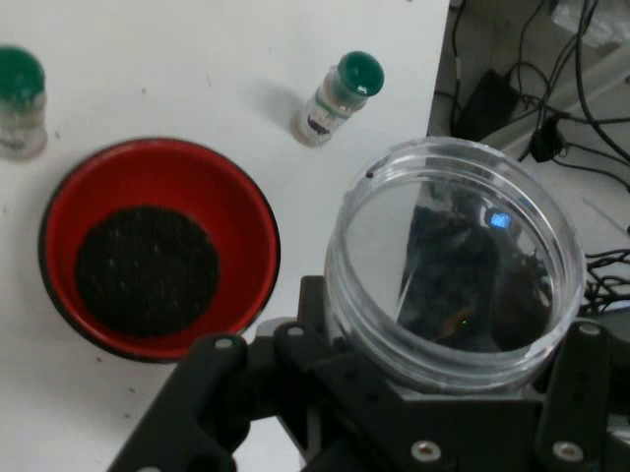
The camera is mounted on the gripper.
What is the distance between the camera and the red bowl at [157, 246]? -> approx. 435 millimetres
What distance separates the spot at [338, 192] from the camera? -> approx. 523 millimetres
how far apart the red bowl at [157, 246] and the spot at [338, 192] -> approx. 168 millimetres
